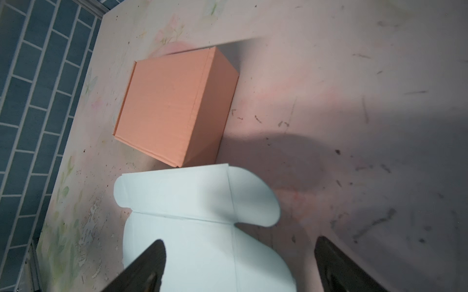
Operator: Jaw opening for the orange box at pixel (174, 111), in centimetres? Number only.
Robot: 10.2
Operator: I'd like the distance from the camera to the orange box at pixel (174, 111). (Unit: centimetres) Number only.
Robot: 15.7
